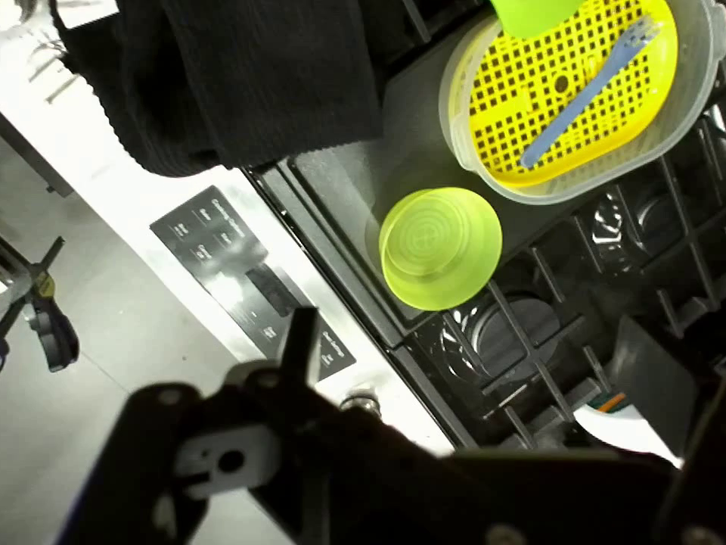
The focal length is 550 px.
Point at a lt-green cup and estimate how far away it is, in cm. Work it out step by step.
Pixel: (442, 250)
Edge pixels: (440, 188), (440, 310)
Size in the image = 310 − 188 = 122 px
Real size ≈ 12.1 cm
Distance = focal length × real size / size in the image = 550 × 12.1 / 122 = 54.5 cm
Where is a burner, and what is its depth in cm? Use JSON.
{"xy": [533, 322], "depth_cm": 67.1}
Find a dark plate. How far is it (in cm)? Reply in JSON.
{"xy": [408, 151], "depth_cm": 51.3}
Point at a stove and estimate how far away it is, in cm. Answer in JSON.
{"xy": [120, 182], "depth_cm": 48.4}
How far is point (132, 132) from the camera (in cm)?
41.2
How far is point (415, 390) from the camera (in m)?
0.654
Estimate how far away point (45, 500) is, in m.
1.669
